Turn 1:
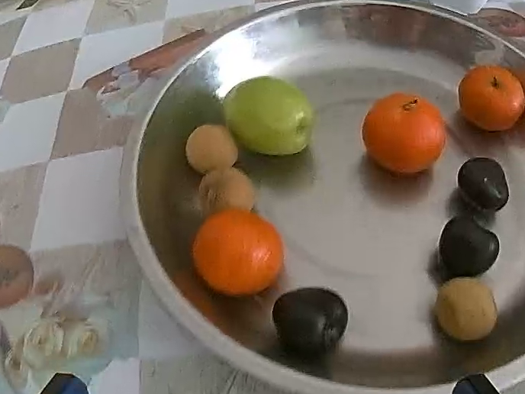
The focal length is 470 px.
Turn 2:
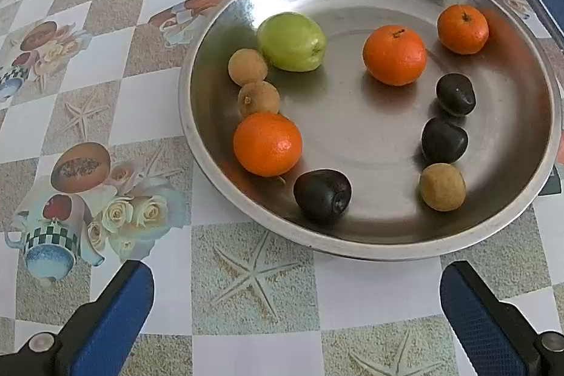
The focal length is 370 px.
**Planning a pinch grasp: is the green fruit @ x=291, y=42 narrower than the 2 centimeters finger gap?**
nope

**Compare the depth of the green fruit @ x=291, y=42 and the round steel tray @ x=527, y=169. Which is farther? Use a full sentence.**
Looking at the green fruit @ x=291, y=42 and the round steel tray @ x=527, y=169, the one further back is the green fruit.

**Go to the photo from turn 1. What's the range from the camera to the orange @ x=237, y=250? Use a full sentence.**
The estimated depth of the orange @ x=237, y=250 from the camera is 18.2 centimeters.

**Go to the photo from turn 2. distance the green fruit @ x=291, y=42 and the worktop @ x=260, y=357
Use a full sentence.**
Measured in 3D, the distance from the green fruit @ x=291, y=42 to the worktop @ x=260, y=357 is 17.9 centimeters.

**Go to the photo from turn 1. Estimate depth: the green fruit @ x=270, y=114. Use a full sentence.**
The green fruit @ x=270, y=114 sits 21.2 centimeters from the camera.

